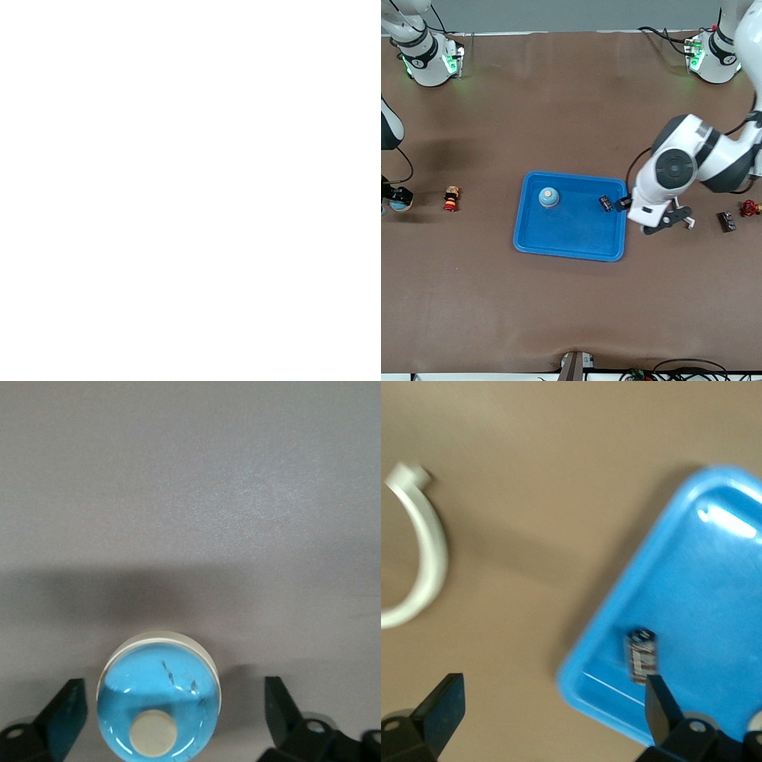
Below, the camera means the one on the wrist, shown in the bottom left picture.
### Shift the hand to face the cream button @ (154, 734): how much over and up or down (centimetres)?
0.6 cm to the left, then 0.1 cm down

